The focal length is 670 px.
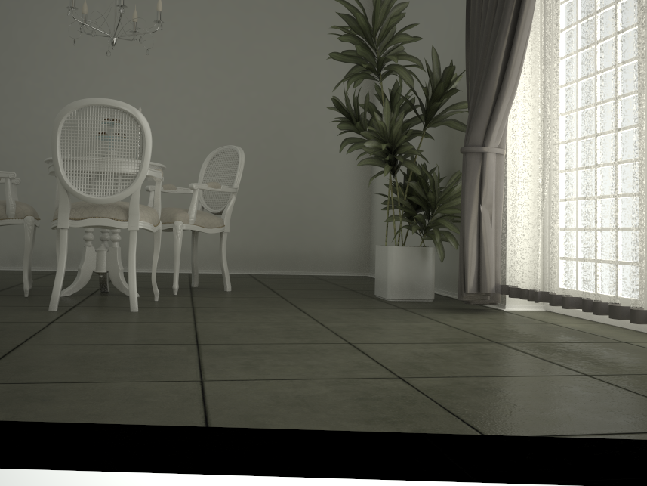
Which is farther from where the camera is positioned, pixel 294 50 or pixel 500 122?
pixel 294 50

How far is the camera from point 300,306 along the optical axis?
3891mm

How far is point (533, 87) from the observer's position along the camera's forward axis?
3.57 metres

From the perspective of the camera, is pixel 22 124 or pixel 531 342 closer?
pixel 531 342

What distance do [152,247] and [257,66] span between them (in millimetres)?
2099

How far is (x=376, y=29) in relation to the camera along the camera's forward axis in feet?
14.1

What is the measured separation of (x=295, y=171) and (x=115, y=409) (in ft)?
17.5

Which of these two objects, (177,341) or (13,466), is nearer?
(13,466)

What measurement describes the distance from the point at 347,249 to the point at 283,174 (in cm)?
102

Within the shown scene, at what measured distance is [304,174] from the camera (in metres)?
6.81

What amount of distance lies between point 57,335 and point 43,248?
4.06 meters

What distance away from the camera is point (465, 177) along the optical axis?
3.80m

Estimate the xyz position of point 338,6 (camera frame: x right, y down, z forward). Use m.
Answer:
(0.16, -2.49, 6.85)

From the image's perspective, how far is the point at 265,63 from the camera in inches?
264

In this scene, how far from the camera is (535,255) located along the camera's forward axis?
3.58m

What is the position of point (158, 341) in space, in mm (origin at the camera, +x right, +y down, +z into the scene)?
(-623, 368, 2549)

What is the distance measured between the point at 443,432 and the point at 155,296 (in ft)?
8.98

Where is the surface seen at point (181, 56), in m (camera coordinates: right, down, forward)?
(-1.42, -1.86, 6.53)

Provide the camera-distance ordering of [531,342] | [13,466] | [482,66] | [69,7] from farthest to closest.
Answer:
[69,7], [482,66], [531,342], [13,466]

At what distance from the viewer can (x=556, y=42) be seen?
10.9 feet

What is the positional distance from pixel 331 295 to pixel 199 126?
281 cm

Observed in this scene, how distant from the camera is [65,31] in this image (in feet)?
20.7

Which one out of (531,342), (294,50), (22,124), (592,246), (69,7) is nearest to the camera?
(531,342)
